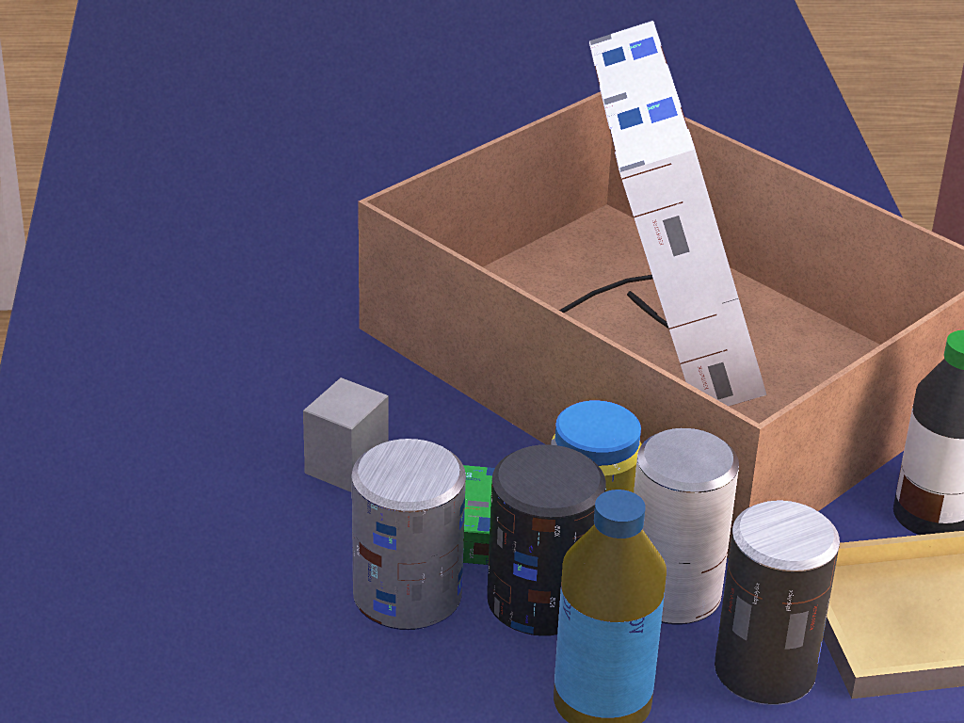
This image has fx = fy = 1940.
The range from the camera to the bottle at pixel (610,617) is 1.16 m.
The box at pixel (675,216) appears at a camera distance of 1.33 m.
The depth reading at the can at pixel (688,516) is 1.25 m.
